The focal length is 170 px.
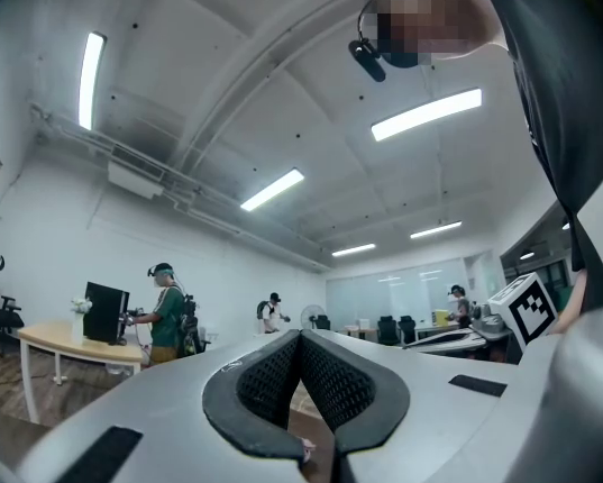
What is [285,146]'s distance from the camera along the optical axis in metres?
2.61

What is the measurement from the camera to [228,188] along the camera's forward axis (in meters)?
3.44

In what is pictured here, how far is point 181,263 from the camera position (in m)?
2.71

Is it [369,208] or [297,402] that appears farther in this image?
[369,208]

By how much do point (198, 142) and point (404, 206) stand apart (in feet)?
15.76

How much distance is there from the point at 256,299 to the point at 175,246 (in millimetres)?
2121

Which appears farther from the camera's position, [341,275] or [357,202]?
[341,275]

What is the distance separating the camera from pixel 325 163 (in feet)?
9.75

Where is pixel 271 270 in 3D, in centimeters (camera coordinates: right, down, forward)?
(-80.3, 76.2, 442.5)

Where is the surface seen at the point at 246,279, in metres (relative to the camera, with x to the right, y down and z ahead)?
(-1.271, 0.870, 3.760)

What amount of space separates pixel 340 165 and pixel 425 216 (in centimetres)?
319.5

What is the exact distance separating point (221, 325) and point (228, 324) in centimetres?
15.2

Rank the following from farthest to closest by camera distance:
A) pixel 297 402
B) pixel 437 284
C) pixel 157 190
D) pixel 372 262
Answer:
pixel 372 262 > pixel 437 284 > pixel 157 190 > pixel 297 402

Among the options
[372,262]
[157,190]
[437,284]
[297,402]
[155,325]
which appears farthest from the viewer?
[372,262]

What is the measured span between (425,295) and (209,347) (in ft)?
17.27

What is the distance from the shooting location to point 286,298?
15.089 ft

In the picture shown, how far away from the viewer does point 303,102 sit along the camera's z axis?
6.370 ft

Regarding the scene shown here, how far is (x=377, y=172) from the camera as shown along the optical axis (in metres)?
3.13

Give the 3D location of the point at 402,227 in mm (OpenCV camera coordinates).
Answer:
(3222, -462, 4998)

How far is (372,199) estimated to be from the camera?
3.91m

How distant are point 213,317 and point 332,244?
14.031 feet

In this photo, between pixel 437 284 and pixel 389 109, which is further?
pixel 437 284

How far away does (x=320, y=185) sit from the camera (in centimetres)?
353.4
